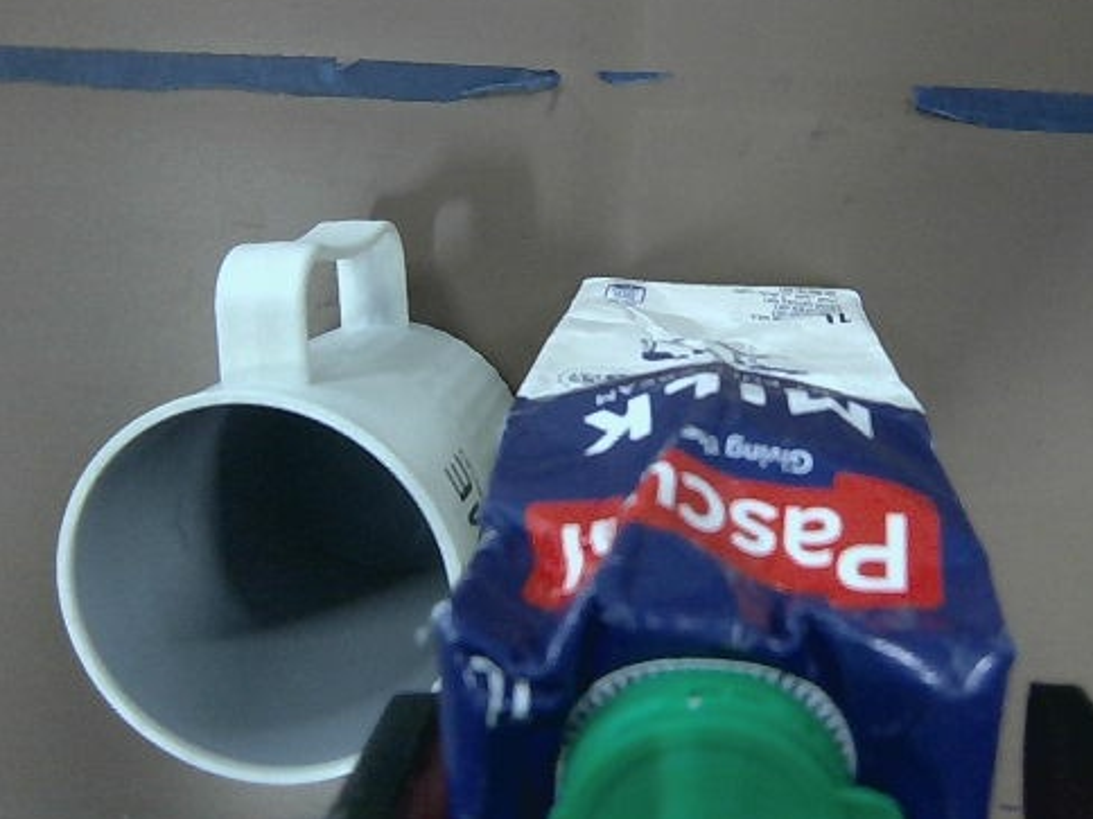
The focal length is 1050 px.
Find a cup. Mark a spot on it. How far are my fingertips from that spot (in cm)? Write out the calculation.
Where the fingertips would meet: at (729, 723), depth ≈ 16.0 cm
Cup: at (269, 535), depth ≈ 27.6 cm
Forward = object depth - fingertip depth = 27.6 - 16.0 = 11.6 cm
Right of the fingertips ≈ -11.2 cm
Down from the fingertips ≈ -0.8 cm
Distance = √(forward² + right² + down²) = √(11.6² + (-11.2)² + (-0.8)²) = 16.1 cm
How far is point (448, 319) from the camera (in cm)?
28.8
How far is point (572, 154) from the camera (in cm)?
27.8
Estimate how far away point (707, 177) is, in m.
0.278
